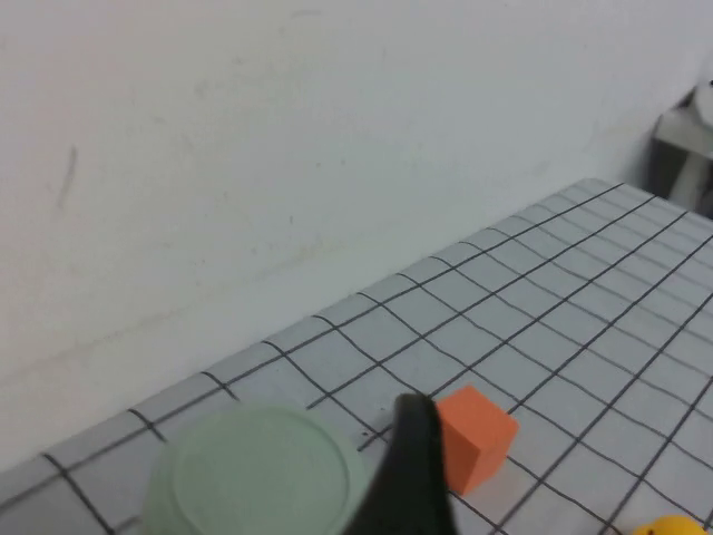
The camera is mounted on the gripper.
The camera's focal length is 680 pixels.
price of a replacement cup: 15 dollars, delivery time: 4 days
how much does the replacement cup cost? 15 dollars
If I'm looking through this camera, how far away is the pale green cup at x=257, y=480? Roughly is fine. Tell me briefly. About 179mm.
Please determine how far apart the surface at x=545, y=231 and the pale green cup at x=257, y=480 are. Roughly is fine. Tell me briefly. 586mm or so.
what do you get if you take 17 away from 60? 60 minus 17 is 43.
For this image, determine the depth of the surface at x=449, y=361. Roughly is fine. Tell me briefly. Roughly 511mm from the viewpoint.
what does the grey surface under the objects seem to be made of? looks like ceramic tile
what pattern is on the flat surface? it has a grid of dark lines on a grey background.
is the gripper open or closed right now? can't really tell, since only a dark blurry shape that might be part of the gripper is in view.
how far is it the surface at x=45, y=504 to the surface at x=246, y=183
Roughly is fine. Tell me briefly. My estimate is 202mm.
